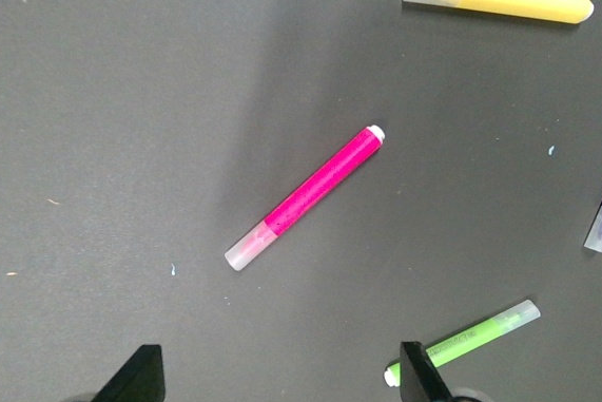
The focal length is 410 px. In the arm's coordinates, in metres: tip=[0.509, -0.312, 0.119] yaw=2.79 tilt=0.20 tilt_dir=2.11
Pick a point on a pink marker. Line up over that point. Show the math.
Pink marker: at (367, 141)
Going straight down, the gripper lands at: (266, 267)
Error right in the picture ≈ 0.068 m
Error up in the picture ≈ 0.086 m
Picture right, in the arm's axes = (cos(yaw), sin(yaw)) = (cos(2.79), sin(2.79)) = (-0.939, 0.344)
Picture up, in the arm's axes = (-sin(yaw), cos(yaw)) = (-0.344, -0.939)
Move = error right · picture right + error up · picture up = 0.068 · (-0.939, 0.344) + 0.086 · (-0.344, -0.939) = (-0.093, -0.057) m
Target = tip + move = (0.509, -0.312) + (-0.093, -0.057) = (0.416, -0.369) m
Length of the move = √((-0.093)² + (-0.057)²) = 0.109 m
Already lined up (within 0.02 m)? 0.109 ≥ 0.02, so no
